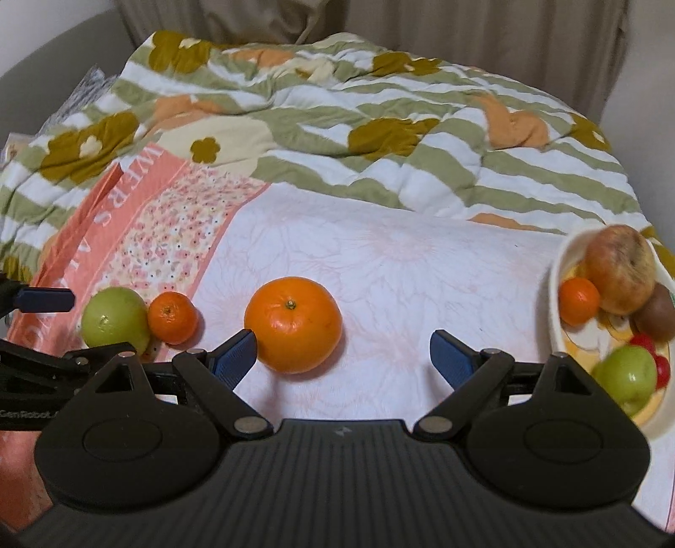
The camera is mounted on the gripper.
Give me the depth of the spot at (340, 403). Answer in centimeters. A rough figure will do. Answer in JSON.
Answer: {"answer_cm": 18}
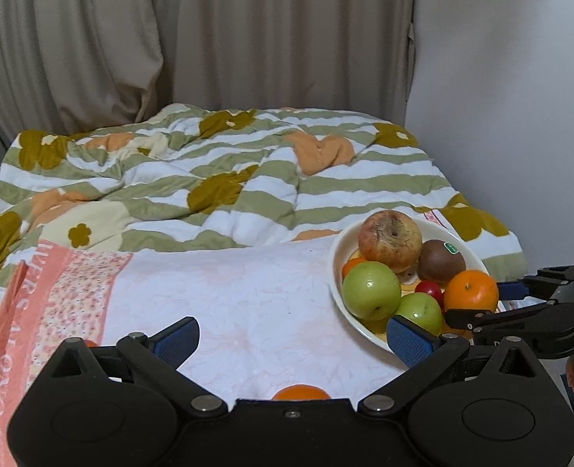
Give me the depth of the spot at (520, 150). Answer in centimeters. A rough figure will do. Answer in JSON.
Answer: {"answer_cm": 64}
